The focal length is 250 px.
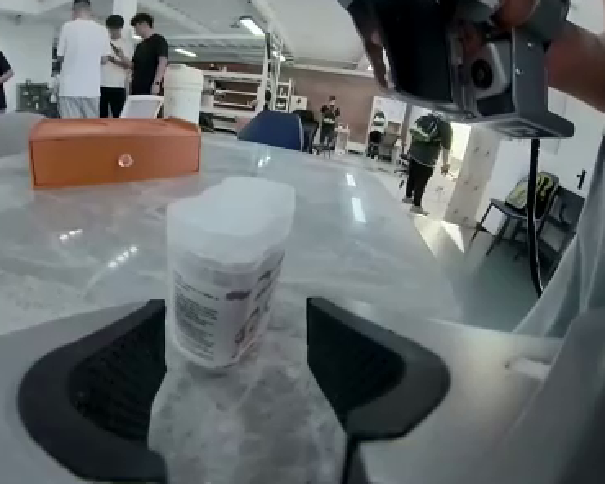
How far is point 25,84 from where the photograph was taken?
2.238 metres

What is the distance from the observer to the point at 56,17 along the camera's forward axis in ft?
5.704

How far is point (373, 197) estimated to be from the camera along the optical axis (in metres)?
0.446

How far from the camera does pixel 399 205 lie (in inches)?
16.94

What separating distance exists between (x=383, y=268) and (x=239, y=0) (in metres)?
4.615

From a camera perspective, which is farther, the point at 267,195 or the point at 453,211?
the point at 453,211

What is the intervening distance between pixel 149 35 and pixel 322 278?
304.4cm

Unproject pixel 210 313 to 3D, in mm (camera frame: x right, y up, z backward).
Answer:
(-35, -30, -95)

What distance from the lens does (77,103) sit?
120.5cm

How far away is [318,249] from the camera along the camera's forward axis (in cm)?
25.0

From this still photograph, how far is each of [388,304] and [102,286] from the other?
20.9cm

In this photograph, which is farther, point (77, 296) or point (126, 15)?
point (126, 15)

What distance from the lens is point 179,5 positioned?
2.672 meters

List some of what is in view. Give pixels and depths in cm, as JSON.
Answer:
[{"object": "cotton swab container", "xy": [226, 268], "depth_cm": 8.5}]

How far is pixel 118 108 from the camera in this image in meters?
2.054

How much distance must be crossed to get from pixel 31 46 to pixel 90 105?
4.507 meters

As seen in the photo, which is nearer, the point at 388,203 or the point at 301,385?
the point at 301,385

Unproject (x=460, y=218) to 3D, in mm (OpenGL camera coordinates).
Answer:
(2137, 226, -3255)
